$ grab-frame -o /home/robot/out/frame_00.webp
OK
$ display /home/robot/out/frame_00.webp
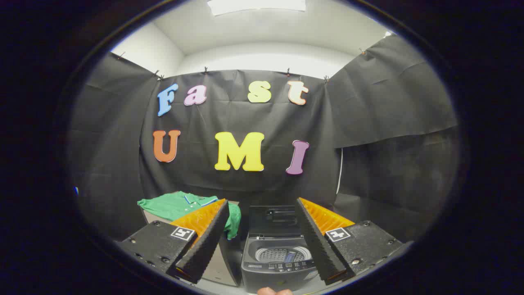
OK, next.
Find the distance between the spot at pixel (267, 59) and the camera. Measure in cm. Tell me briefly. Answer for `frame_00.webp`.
It's roughly 103.0cm from the lens.
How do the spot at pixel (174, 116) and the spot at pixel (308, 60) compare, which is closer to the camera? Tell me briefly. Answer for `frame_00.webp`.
The spot at pixel (174, 116), it seems.
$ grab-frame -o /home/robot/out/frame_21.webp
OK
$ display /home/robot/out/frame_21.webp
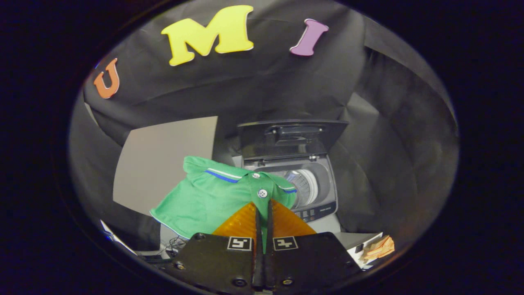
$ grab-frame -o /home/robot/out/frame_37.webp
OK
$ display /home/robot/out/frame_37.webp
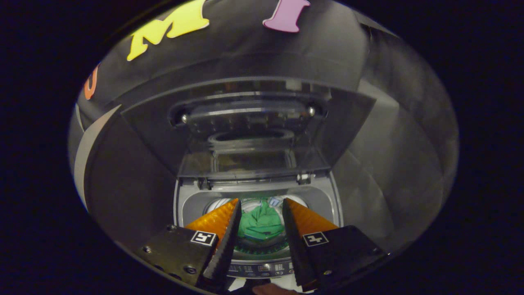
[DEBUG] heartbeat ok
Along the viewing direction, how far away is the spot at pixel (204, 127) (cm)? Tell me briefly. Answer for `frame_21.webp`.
Maybe 34.0cm.
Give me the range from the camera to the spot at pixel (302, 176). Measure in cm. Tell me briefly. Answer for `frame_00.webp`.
About 97.2cm from the camera.
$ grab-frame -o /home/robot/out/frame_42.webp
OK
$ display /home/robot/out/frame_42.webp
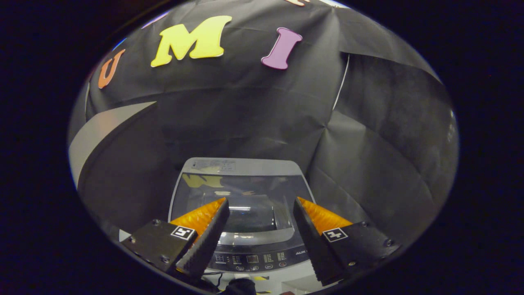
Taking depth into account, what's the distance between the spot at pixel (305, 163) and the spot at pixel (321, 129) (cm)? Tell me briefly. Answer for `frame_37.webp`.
My estimate is 9.0cm.
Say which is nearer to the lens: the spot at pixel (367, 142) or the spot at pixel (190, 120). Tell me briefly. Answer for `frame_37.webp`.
The spot at pixel (190, 120) is closest.
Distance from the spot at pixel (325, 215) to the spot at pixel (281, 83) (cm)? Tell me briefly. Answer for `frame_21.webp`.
I get 74.7cm.
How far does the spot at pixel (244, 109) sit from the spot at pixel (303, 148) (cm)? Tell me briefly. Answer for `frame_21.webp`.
That's roughly 48.4cm.
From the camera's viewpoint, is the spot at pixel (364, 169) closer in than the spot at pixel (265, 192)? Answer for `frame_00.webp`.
Yes
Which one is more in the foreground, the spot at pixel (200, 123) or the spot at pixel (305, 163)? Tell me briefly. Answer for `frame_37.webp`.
I'd say the spot at pixel (200, 123).
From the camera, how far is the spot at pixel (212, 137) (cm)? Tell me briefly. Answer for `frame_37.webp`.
Depth: 16.9cm.
